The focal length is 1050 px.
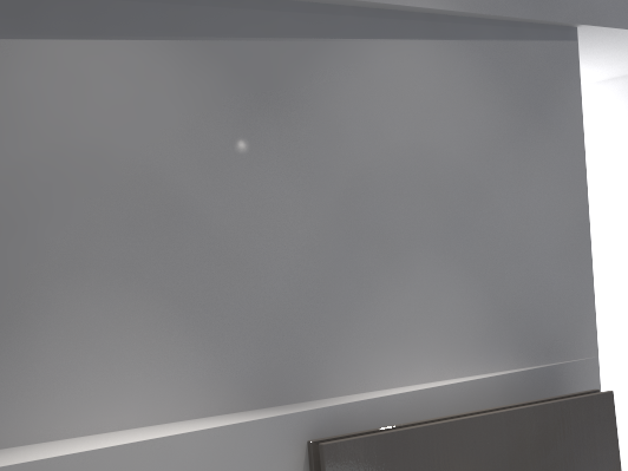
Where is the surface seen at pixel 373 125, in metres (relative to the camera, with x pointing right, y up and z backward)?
(0.17, 0.32, -3.01)

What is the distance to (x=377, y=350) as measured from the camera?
2.98 m

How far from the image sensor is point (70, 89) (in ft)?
8.48

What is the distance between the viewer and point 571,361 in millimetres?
3326

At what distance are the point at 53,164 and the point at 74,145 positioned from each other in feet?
0.23

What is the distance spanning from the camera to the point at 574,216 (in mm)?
3383

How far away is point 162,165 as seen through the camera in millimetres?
2691

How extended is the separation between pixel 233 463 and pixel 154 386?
11.1 inches

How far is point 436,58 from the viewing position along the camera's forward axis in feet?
10.3

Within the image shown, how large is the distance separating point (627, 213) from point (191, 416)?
2.56 meters

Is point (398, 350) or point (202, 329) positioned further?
point (398, 350)

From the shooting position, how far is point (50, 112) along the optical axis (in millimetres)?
2559

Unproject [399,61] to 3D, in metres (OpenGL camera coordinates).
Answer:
(0.25, 0.51, -3.07)

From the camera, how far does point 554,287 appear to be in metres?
3.32

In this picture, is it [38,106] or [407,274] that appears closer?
[38,106]

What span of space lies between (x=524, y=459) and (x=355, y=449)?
0.57m

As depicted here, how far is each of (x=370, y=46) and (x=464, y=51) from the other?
1.13 feet

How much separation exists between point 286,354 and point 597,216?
7.68 feet

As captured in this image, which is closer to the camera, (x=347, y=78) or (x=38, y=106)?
(x=38, y=106)

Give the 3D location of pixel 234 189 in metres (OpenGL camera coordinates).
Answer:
(-0.21, 0.12, -2.78)

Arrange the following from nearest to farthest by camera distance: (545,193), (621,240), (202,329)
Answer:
(202,329) → (545,193) → (621,240)

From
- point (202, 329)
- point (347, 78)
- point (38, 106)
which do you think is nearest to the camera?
point (38, 106)

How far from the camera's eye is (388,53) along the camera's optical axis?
3.05 meters
